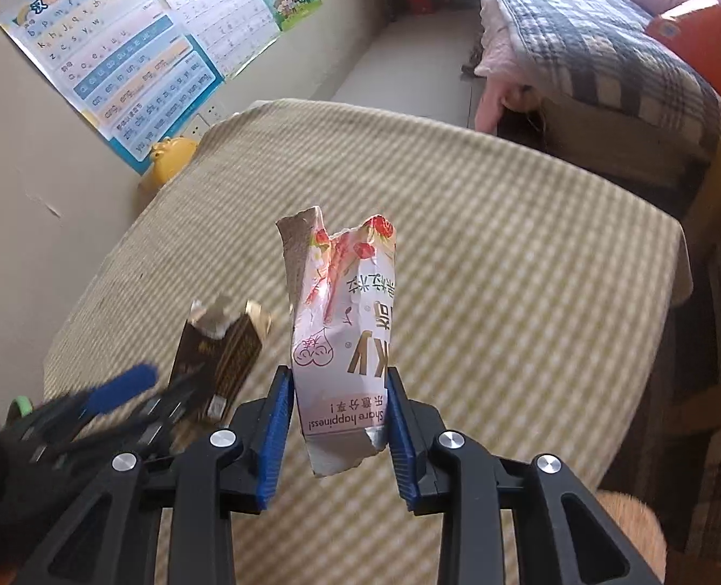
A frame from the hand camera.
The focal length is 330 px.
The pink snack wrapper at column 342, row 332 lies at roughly 10.9 cm from the camera.
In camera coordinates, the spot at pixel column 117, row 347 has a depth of 26.7 cm.
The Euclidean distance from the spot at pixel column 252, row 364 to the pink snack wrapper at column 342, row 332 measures 12.3 cm.
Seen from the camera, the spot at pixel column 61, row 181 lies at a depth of 43.7 cm.
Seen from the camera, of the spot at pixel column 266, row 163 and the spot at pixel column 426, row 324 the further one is the spot at pixel column 266, row 163.
